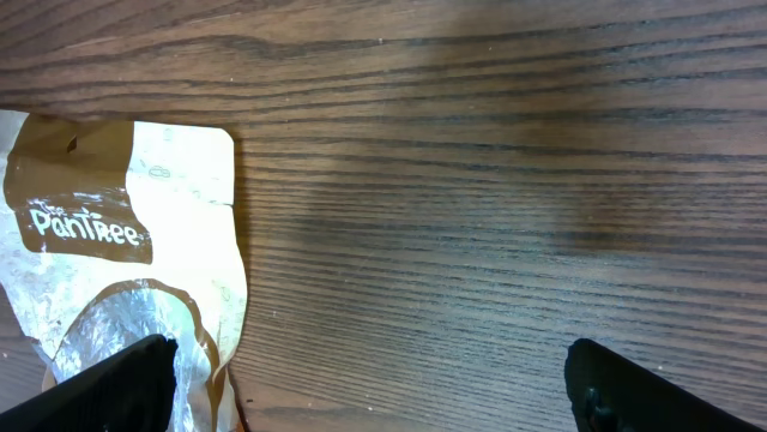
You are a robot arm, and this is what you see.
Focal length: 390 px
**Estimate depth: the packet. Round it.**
I'd say 0.18 meters.

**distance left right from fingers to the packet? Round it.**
Just about 0.12 meters left.

